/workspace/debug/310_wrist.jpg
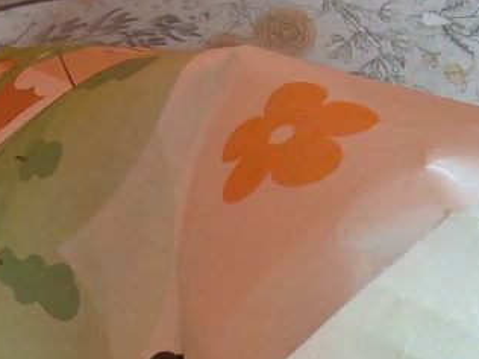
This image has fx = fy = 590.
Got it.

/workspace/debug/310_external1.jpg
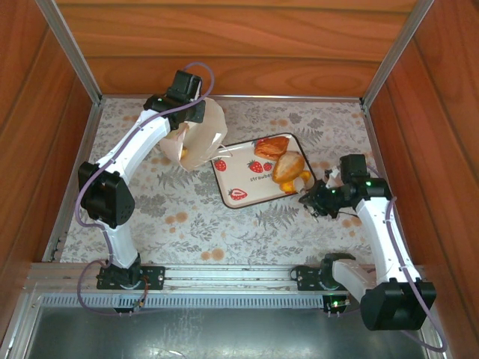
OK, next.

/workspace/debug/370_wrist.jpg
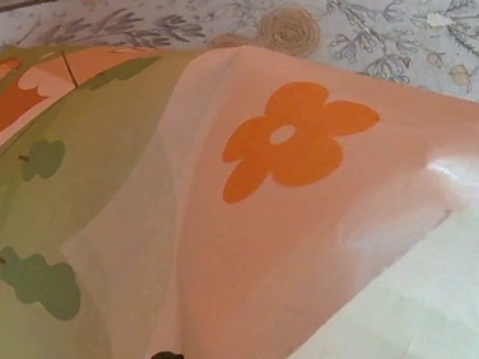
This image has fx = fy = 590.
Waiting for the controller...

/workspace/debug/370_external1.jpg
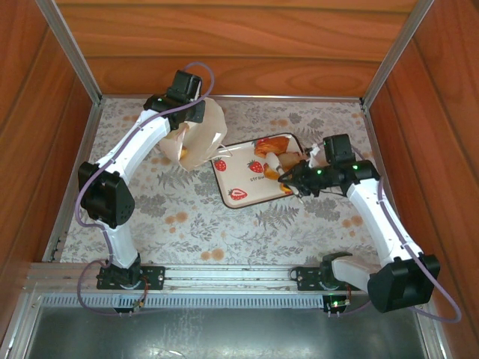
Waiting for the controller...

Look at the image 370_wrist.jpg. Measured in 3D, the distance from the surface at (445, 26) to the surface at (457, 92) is 2 inches.
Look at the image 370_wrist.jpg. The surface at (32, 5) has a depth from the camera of 16 inches.
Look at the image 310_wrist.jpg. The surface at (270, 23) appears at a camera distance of 15 inches.
